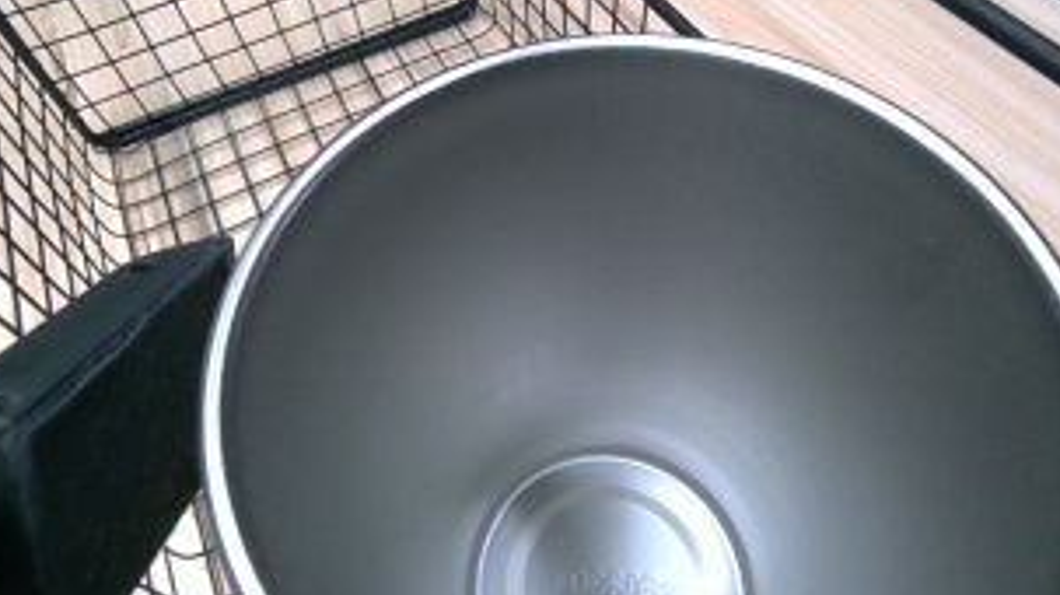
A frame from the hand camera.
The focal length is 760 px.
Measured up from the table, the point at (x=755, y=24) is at 0.00 m.
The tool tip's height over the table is 0.09 m.
